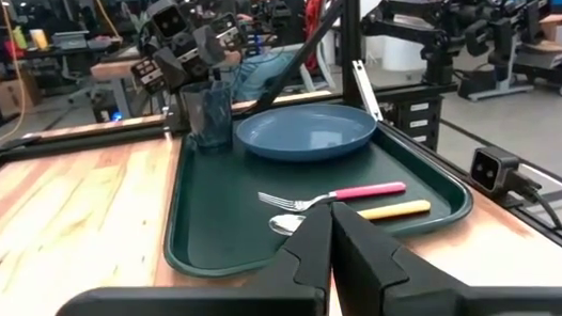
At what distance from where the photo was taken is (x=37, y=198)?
547mm

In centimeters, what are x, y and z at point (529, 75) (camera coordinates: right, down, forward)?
(272.9, -90.9, 364.6)

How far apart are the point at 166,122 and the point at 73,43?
3560 mm

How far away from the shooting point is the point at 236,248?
1.262ft

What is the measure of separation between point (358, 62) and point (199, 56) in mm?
365

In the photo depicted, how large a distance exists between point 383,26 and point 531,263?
2.467ft

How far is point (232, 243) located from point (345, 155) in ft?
0.868

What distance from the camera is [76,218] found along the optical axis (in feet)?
1.575

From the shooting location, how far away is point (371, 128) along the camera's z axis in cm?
59.8

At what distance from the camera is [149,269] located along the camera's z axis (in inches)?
14.65

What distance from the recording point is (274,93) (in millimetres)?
778

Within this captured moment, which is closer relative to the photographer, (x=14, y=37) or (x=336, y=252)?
(x=336, y=252)

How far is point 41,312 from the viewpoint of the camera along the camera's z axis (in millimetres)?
334

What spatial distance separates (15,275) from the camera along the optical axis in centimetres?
38.4

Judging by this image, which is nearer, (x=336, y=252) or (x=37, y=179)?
(x=336, y=252)

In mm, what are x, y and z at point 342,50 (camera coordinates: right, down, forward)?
(135, -234, 749)

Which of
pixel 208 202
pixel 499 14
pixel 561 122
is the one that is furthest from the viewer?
pixel 561 122

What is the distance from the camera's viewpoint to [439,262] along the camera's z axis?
0.334 m

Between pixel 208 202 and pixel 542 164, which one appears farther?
pixel 542 164

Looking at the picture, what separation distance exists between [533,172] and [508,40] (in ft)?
5.824

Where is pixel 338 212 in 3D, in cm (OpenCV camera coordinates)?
(1.6, 1.5, 9.6)

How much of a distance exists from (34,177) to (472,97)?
150.08 inches

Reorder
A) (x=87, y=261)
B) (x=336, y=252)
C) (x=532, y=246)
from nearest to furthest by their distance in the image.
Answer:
(x=336, y=252)
(x=532, y=246)
(x=87, y=261)
